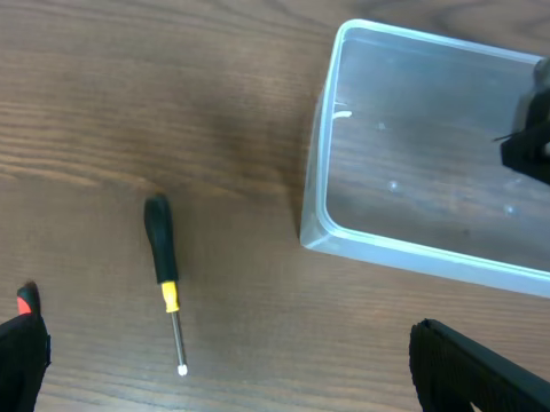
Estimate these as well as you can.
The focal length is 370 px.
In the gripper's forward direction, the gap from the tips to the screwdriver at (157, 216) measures 21.7 cm.
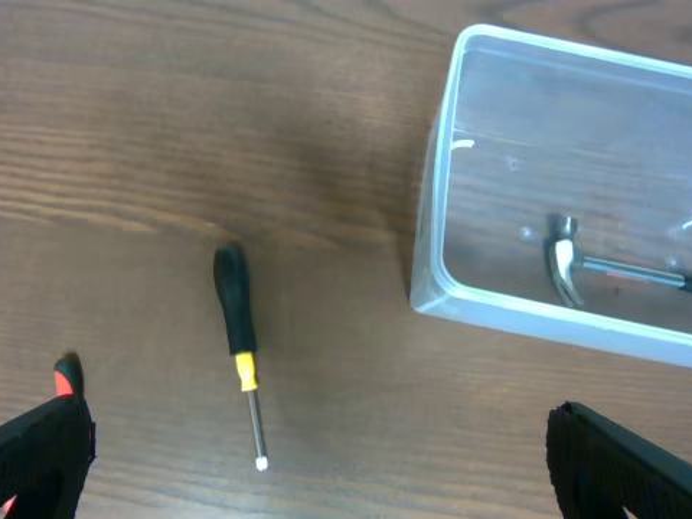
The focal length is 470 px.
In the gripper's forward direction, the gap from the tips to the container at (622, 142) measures 31.8 cm.
